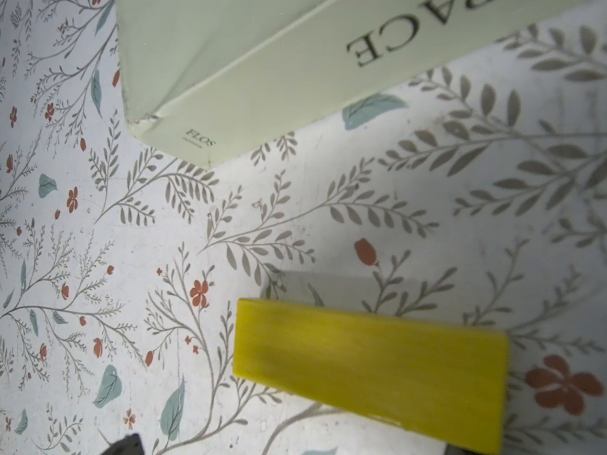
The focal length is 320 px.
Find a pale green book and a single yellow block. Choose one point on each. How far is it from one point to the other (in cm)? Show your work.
Pale green book: at (224, 57), depth ≈ 9.9 cm
Single yellow block: at (369, 372), depth ≈ 9.7 cm
Gap in the image plane ≈ 10.0 cm
Depth gap = 9.9 − 9.7 = 0.2 cm
Straight-line distance = √(gap in the image plane² + depth gap²) = √(10.0² + 0.2²) = 10.0 cm
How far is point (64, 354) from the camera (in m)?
0.226
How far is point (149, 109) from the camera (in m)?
0.117
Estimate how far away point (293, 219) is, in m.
0.130
